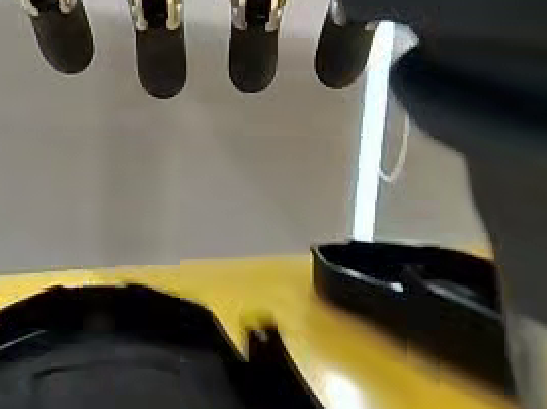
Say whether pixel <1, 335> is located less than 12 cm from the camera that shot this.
no

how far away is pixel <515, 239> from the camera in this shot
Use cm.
7.3 cm

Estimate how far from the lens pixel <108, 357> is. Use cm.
20.4 cm

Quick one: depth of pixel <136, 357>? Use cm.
20.7 cm

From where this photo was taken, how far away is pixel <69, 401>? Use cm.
18.2 cm

